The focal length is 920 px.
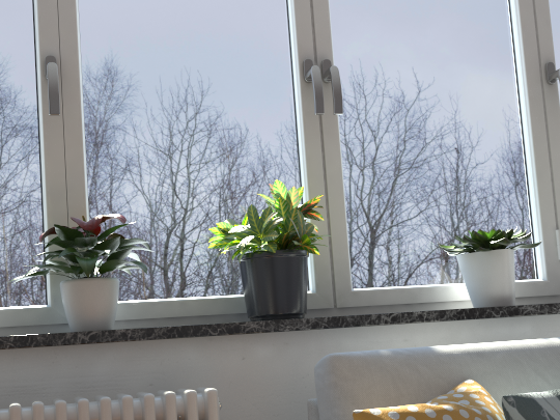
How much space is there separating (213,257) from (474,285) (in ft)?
2.49

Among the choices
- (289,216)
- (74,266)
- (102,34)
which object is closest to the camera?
(74,266)

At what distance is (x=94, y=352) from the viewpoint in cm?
226

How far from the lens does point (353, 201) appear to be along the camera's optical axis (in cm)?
280

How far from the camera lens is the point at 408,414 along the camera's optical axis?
1.80 m

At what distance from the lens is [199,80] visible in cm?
272

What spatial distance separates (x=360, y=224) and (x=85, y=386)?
992mm

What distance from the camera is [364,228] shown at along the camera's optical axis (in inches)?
110

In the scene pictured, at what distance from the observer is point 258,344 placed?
2380 mm

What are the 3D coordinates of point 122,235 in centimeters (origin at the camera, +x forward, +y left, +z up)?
(244, 42, -7)

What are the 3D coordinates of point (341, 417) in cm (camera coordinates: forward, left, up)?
(206, -14, -47)

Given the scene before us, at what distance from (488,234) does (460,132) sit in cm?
41

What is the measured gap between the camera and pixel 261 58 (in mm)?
2787

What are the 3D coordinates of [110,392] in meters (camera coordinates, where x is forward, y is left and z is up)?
(2.25, 0.42, -0.45)

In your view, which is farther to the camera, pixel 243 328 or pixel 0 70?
pixel 0 70

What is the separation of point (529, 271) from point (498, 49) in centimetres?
72

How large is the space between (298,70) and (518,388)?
116 cm

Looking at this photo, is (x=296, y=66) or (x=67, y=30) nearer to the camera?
(x=67, y=30)

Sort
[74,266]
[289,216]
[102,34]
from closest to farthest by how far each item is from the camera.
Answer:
[74,266] < [289,216] < [102,34]

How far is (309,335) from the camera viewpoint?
2.42 meters

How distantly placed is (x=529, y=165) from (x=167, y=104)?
1.17 m

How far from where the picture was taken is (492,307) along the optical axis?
8.38ft

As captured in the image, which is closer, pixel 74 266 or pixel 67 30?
pixel 74 266
